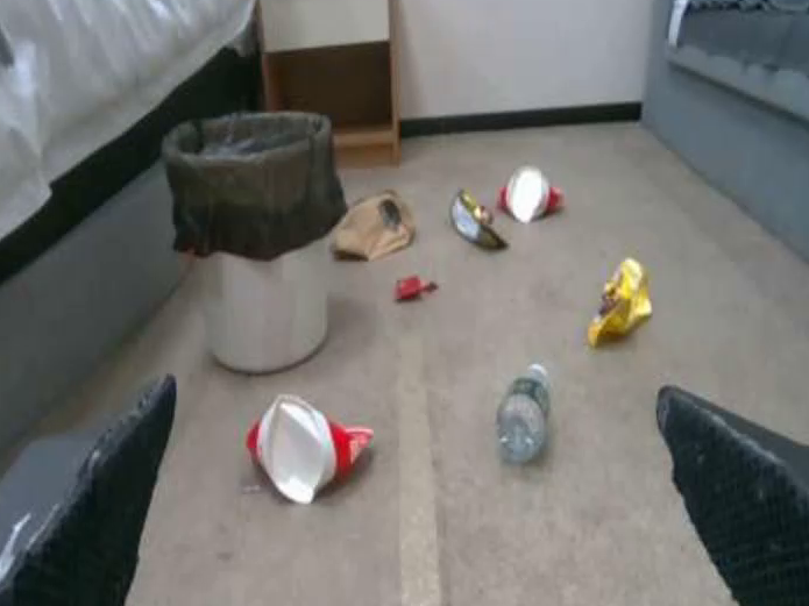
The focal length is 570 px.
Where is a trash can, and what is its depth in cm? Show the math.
Position in the image: (254, 177)
Edges: (185, 251), (327, 234)
Size in pixels = √((327 − 185)² + (251 − 234)²) = 143 px
True size ≈ 20.5 cm
Depth = focal length × true size ÷ size in pixels = 570 × 20.5 ÷ 143 = 81.7 cm
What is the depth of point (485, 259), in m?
1.160
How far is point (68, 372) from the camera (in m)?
0.906
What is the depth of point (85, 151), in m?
0.856
